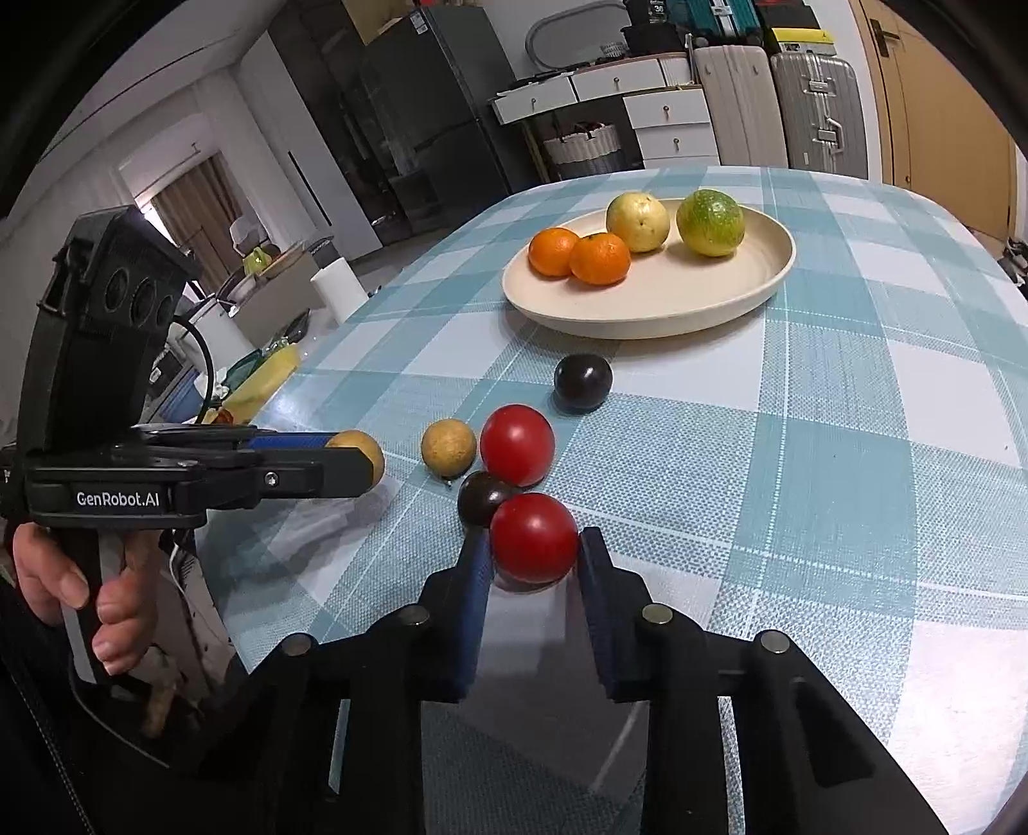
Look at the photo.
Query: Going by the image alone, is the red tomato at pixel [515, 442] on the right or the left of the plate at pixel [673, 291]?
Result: left
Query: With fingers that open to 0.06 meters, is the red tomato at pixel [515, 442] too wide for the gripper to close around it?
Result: no
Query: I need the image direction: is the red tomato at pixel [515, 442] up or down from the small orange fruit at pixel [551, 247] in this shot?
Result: down
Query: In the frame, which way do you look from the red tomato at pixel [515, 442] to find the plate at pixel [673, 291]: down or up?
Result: up
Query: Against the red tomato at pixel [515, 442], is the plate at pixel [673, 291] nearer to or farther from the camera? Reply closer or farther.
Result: farther
